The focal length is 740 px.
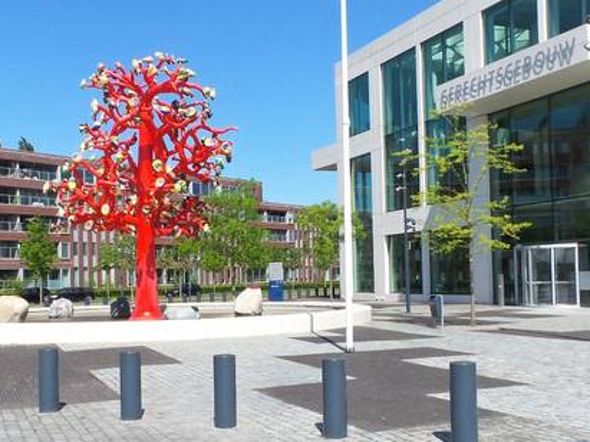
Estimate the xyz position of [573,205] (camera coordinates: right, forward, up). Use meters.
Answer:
(11.60, 31.14, 0.61)

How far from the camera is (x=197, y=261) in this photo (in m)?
66.1

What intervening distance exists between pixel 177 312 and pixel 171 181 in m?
4.24

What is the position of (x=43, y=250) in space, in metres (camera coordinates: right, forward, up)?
(-21.60, 62.60, -2.54)

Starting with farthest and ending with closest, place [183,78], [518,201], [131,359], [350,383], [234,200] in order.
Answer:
[234,200]
[518,201]
[183,78]
[350,383]
[131,359]

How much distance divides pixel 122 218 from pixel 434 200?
10.2m

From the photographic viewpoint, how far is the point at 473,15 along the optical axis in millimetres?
37301

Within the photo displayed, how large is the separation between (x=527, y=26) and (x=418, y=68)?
26.3 feet

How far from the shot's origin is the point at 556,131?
32247 millimetres

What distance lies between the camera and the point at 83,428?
8.55 meters

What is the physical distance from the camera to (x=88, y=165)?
2225cm

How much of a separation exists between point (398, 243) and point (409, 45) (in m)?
11.4

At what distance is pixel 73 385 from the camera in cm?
1195

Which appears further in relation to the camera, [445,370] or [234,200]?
[234,200]

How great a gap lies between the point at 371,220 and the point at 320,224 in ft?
44.7

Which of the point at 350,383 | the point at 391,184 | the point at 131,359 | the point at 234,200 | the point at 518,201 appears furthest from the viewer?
the point at 234,200

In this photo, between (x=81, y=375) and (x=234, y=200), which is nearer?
(x=81, y=375)

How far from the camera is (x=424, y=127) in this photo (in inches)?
1600

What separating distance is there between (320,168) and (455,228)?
27.0 metres

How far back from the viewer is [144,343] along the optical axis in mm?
18930

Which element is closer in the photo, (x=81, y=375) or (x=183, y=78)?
(x=81, y=375)

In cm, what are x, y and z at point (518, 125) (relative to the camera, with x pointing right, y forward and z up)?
(1030, 3448, 438)

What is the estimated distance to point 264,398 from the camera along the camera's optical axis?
34.7 ft
